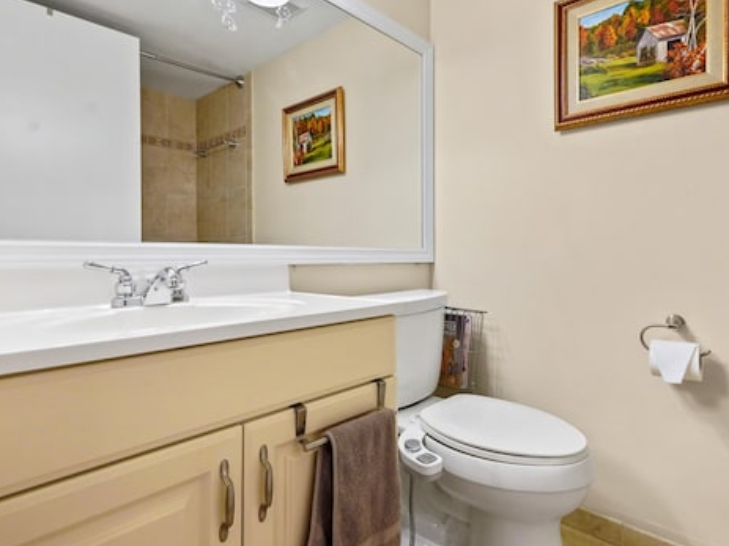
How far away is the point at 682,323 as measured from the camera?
117 centimetres

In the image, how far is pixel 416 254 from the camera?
1778 millimetres

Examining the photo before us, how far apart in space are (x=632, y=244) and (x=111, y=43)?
1538 millimetres

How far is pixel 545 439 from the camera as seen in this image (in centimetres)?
108

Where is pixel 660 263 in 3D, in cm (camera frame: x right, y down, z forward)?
(91, -3, 121)

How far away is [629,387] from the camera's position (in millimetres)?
1289

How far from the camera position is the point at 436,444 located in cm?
114

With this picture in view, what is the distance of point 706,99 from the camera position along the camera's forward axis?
1084 millimetres

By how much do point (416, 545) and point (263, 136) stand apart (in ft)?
4.54

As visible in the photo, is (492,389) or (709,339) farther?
(492,389)

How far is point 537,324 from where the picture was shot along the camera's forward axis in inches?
59.0

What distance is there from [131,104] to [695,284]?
1601mm

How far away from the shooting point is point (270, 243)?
4.45 ft

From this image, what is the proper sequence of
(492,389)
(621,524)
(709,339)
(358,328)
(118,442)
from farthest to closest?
1. (492,389)
2. (621,524)
3. (709,339)
4. (358,328)
5. (118,442)

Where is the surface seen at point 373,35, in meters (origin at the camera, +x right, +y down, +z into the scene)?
(0.04, -0.93, 1.63)

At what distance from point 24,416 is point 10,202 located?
1.91 feet

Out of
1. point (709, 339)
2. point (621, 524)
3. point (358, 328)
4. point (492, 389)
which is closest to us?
point (358, 328)

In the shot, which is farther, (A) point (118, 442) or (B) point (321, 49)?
(B) point (321, 49)

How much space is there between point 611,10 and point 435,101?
2.42 feet

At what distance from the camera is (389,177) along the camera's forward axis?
1719 millimetres

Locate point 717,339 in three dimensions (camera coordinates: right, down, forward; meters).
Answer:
(1.01, 0.19, 1.12)

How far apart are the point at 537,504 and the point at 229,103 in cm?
137
